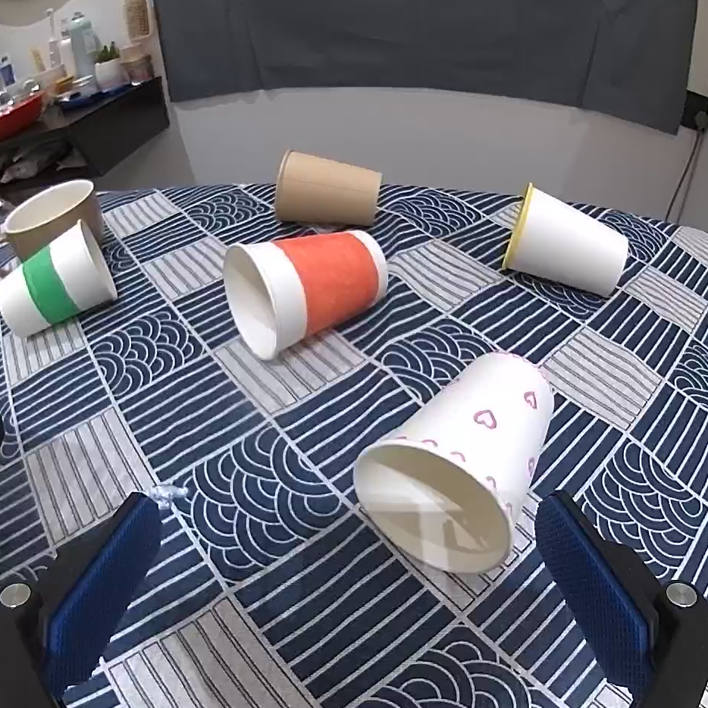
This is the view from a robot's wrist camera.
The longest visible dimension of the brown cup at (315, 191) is 8.7 centimeters.
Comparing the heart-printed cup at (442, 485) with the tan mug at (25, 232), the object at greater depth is the tan mug.
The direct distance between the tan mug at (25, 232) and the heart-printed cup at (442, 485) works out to 39.0 centimeters.
